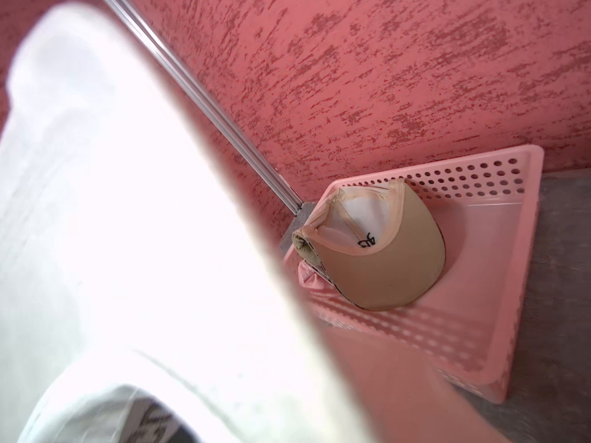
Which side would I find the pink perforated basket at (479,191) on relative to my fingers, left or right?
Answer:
My answer: right.
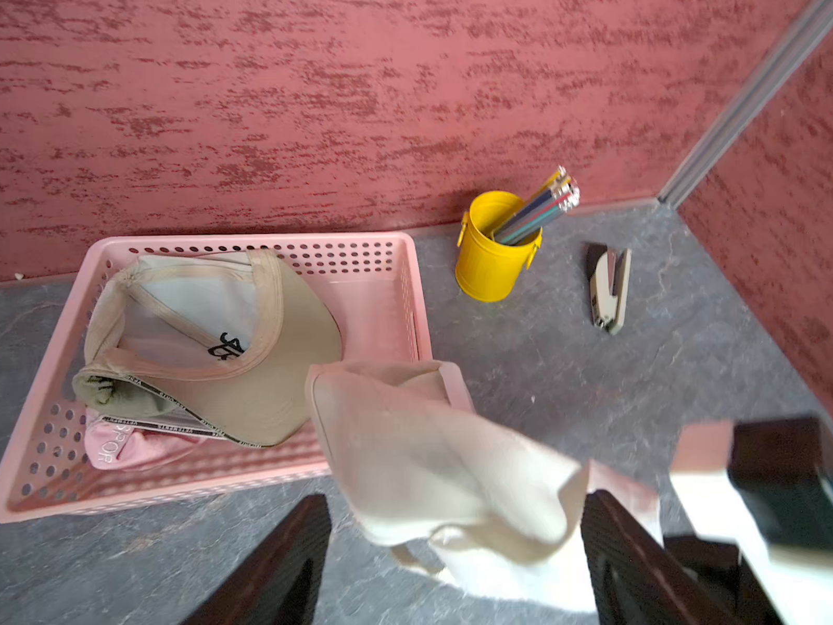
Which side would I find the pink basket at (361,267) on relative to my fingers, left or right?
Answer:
My answer: left.
